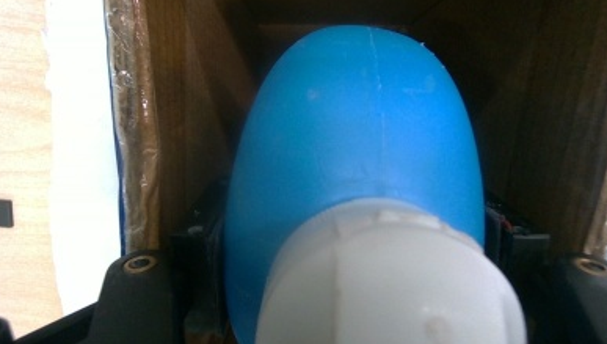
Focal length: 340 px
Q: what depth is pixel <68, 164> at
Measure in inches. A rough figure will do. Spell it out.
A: Nine inches
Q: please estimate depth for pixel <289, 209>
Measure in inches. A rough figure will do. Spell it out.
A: Three inches
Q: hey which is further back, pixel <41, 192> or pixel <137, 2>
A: Pixel <41, 192>
